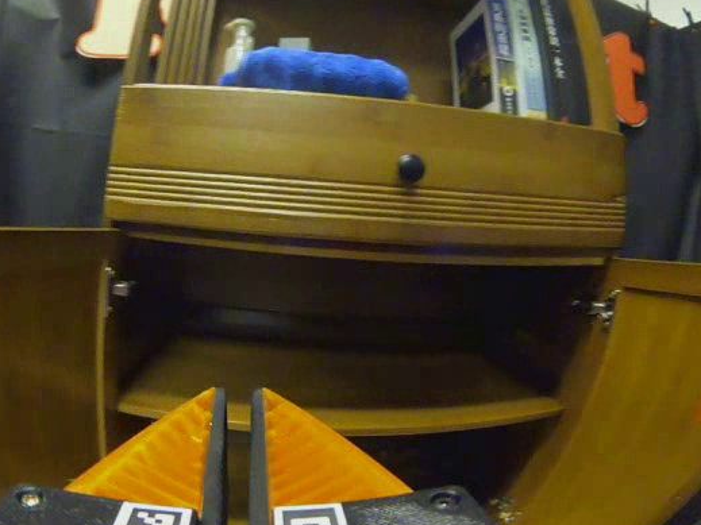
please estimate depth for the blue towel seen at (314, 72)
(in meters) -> 0.33 m
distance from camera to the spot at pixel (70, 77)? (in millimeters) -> 596 mm
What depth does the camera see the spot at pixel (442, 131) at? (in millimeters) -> 320 mm
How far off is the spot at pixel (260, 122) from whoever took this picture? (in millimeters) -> 302 mm
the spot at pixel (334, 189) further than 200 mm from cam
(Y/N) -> Y
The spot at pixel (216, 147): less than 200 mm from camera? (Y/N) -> N
